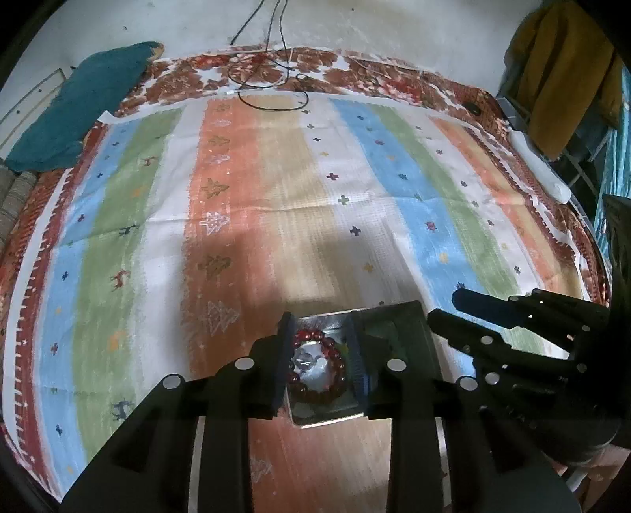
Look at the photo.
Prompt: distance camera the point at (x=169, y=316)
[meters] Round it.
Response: about 0.22 meters

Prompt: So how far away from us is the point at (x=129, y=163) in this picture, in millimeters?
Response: about 333 millimeters

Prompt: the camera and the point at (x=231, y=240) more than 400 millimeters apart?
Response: no

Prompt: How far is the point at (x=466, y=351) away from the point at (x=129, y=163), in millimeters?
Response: about 553 millimeters

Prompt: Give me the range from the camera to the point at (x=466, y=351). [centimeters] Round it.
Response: about 11 centimeters

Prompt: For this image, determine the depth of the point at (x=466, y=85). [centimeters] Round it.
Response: about 80 centimeters

